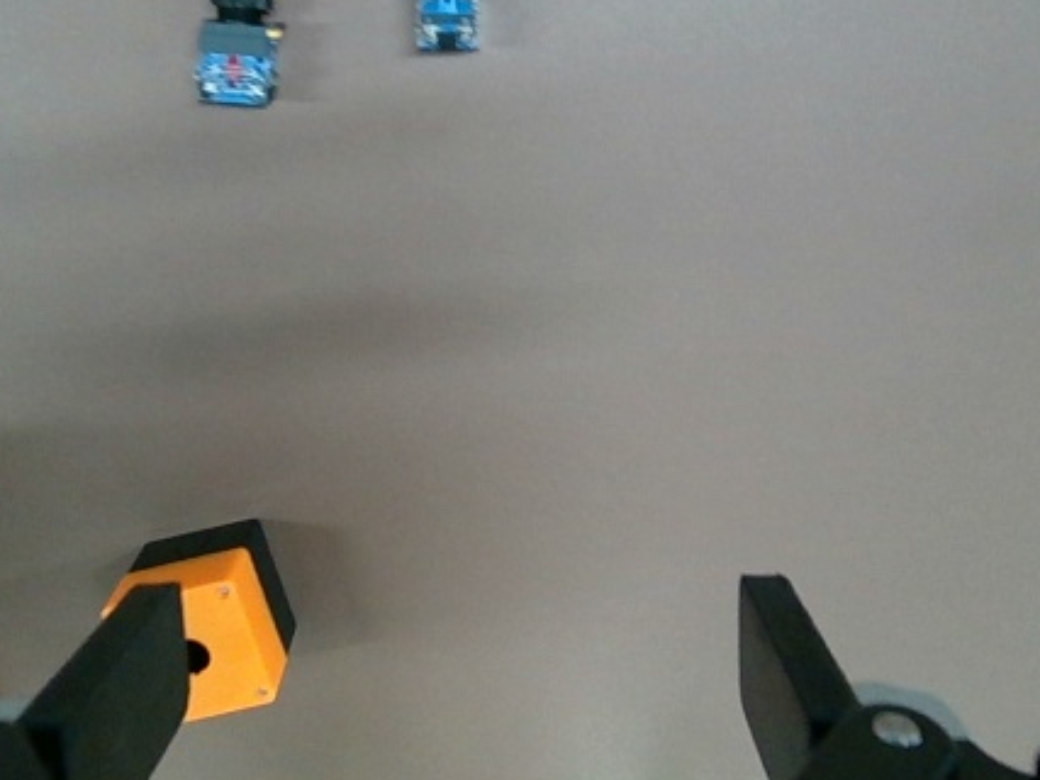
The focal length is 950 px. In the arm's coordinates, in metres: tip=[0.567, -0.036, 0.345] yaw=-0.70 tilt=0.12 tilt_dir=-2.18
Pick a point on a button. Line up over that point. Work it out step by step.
Button: at (239, 18)
Going straight down, the gripper lands at: (490, 210)
Error right in the image: about -0.119 m
Error up in the image: about 0.101 m
Image right, in the arm's axes = (cos(yaw), sin(yaw)) = (cos(-0.70), sin(-0.70)) = (0.765, -0.644)
Image up, in the arm's axes = (-sin(yaw), cos(yaw)) = (0.644, 0.765)
Move = error right * image right + error up * image up = -0.119 * (0.765, -0.644) + 0.101 * (0.644, 0.765) = (-0.026, 0.154) m
Target = tip + move = (0.567, -0.036) + (-0.026, 0.154) = (0.541, 0.118) m
Length of the move = sqrt((-0.026)^2 + 0.154^2) = 0.156 m
Already lined up (within 0.02 m)? 0.156 >= 0.02, so no
